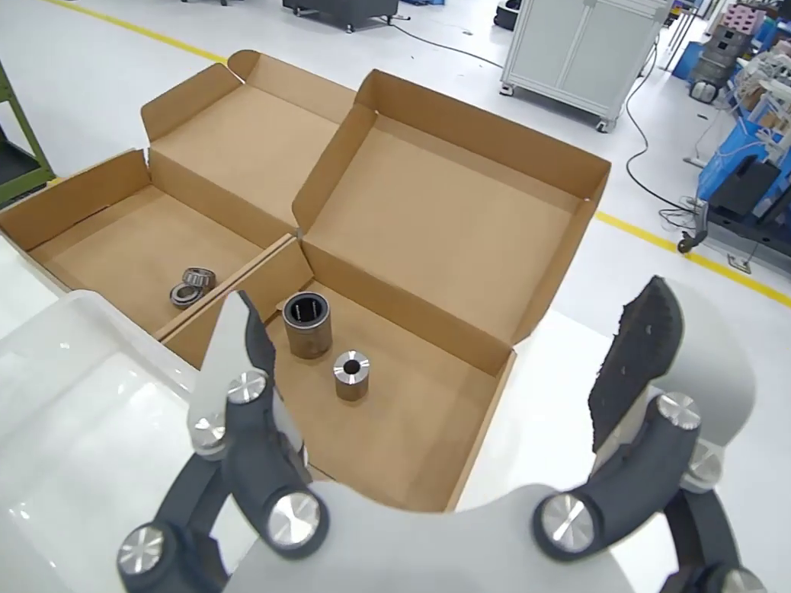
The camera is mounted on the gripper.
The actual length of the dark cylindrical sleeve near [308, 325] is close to 3.2 inches.
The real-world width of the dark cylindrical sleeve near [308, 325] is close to 1.8 inches.
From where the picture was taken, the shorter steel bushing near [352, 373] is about 15.8 inches away.
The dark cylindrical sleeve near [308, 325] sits 15.3 inches from the camera.
